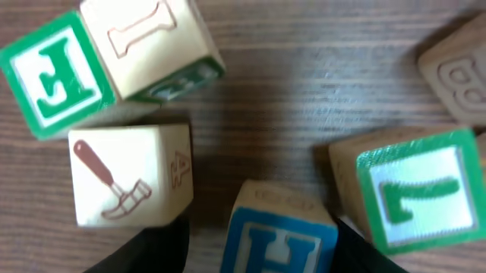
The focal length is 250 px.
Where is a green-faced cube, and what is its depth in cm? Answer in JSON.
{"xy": [418, 193], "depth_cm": 6.5}
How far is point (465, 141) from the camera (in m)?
0.062
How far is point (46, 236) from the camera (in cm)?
11.5
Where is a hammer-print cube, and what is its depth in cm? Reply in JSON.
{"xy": [121, 178], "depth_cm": 7.5}
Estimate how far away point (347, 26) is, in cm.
9.3
